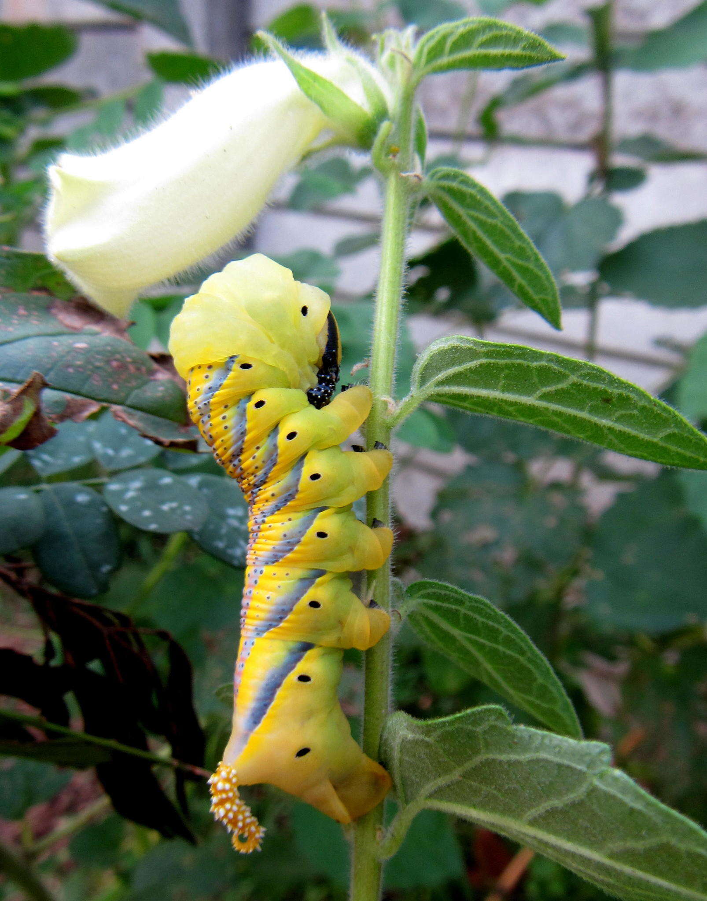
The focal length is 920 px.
The width across the dark green leaf with white spots at pixel (77, 540) works out to 0.021 m.
The physical length of the white trumpet flower comes to roughly 0.060 m.
The real-world width of the white trumpet flower is close to 0.022 m.
In this image, the depth of the white trumpet flower is roughly 0.150 m.
